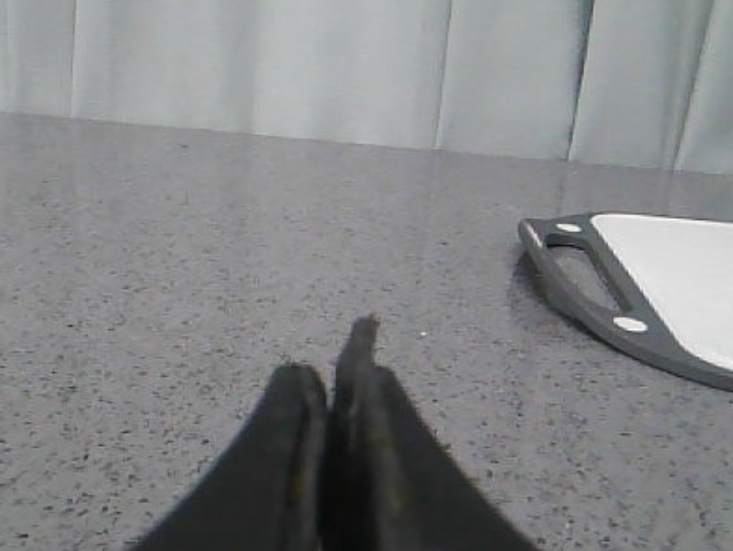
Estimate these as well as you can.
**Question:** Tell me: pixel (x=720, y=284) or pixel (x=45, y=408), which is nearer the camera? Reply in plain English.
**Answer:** Looking at pixel (x=720, y=284) and pixel (x=45, y=408), what sits nearer the lens is pixel (x=45, y=408).

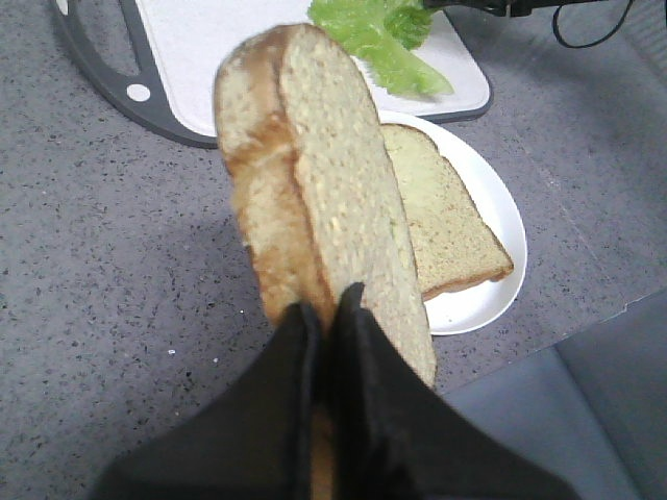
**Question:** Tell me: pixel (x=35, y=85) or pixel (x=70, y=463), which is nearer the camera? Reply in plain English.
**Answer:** Looking at pixel (x=35, y=85) and pixel (x=70, y=463), what sits nearer the lens is pixel (x=70, y=463).

